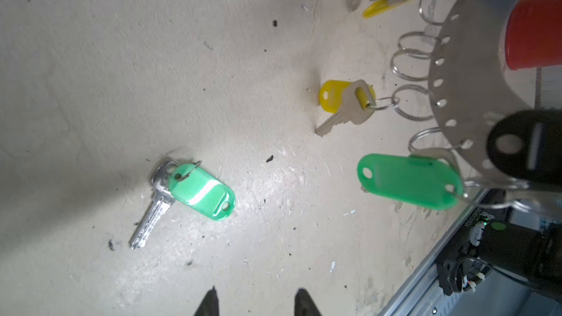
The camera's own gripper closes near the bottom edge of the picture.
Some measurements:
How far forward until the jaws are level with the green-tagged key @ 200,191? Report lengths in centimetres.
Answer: ~6.3 centimetres
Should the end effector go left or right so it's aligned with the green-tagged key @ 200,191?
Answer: left
